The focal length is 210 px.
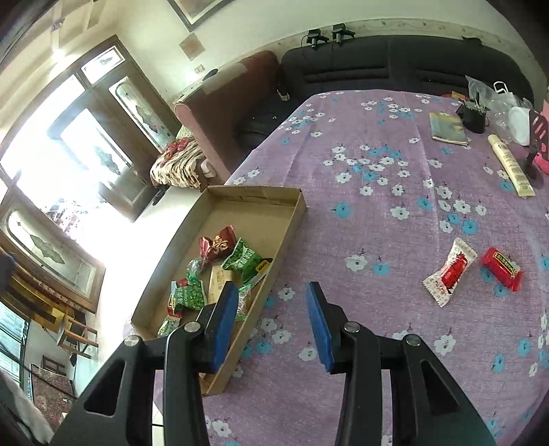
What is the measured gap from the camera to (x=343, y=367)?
6.2 centimetres

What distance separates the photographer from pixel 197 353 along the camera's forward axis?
0.202 ft

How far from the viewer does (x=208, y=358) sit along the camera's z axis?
6.0cm

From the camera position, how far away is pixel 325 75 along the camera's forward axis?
1.08 m

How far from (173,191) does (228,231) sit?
2402 millimetres

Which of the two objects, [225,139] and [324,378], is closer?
[324,378]

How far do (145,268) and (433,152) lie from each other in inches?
83.21

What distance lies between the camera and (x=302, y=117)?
495mm

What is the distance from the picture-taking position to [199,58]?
1.61 meters

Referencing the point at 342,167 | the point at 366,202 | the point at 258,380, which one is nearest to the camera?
the point at 258,380

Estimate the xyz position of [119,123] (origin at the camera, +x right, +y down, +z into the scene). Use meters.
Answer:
(-2.032, -1.463, 2.005)

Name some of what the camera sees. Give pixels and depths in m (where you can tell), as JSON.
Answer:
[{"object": "shallow cardboard box", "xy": [292, 209]}, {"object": "dark sofa", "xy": [377, 65], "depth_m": 0.844}, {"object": "white-and-red packet", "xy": [450, 271], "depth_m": 0.160}, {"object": "booklet", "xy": [448, 129]}, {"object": "red packet", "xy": [501, 268]}, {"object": "cream tube", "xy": [511, 165]}]

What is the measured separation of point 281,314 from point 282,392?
9.5 cm

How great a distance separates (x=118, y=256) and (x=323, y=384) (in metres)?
2.82

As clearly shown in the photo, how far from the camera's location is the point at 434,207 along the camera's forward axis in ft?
0.72

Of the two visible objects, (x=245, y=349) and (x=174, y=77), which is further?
(x=174, y=77)

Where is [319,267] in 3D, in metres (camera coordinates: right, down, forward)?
(0.058, 0.043, 0.254)

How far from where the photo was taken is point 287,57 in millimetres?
1138
